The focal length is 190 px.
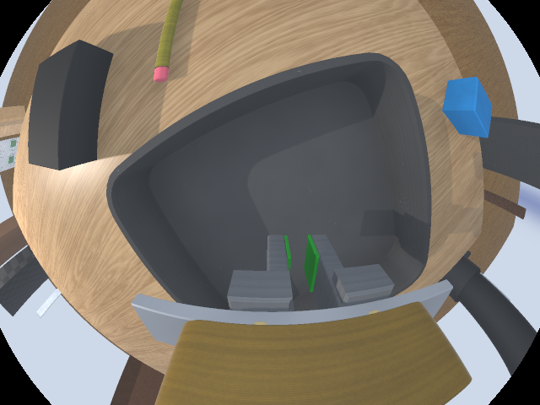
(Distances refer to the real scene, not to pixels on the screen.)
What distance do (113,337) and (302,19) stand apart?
0.589 metres

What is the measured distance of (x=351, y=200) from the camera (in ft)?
0.437

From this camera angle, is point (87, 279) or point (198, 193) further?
point (87, 279)

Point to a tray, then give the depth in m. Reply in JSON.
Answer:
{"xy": [283, 180], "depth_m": 0.126}

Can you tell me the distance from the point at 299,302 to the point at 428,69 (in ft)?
0.848

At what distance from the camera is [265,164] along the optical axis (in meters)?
0.122

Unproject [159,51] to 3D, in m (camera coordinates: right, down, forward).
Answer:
(-0.078, -0.106, 0.082)

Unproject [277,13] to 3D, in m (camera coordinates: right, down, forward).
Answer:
(0.005, -0.140, 0.085)

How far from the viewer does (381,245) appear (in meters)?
0.150

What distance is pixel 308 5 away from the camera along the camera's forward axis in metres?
0.082

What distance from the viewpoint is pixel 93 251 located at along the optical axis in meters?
0.145

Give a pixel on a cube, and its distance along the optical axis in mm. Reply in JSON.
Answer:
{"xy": [455, 112], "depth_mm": 95}

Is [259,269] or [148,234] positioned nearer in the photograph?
[148,234]

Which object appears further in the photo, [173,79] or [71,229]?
[71,229]

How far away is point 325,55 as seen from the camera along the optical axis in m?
0.099

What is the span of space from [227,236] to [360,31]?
0.200m

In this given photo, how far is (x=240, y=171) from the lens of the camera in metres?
0.123

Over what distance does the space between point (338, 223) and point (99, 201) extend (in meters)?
0.220

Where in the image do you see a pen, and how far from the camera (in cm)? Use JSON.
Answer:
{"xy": [167, 41], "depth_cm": 8.1}

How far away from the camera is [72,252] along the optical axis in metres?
0.146
